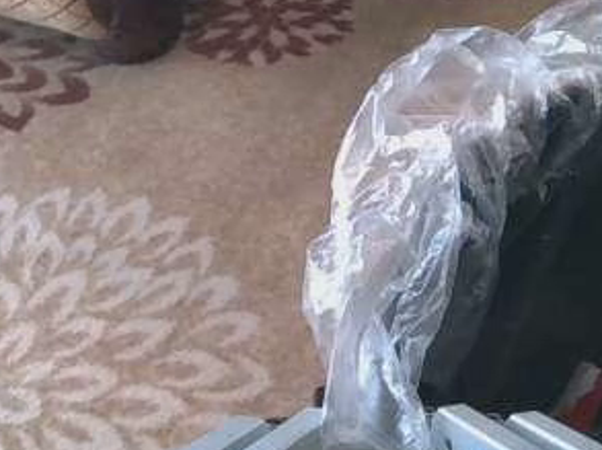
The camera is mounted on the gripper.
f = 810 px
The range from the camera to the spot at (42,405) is 62.9 cm.
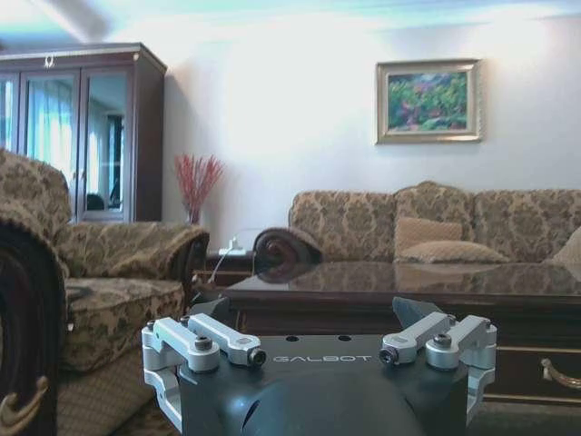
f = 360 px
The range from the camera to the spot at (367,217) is 252.7 cm.
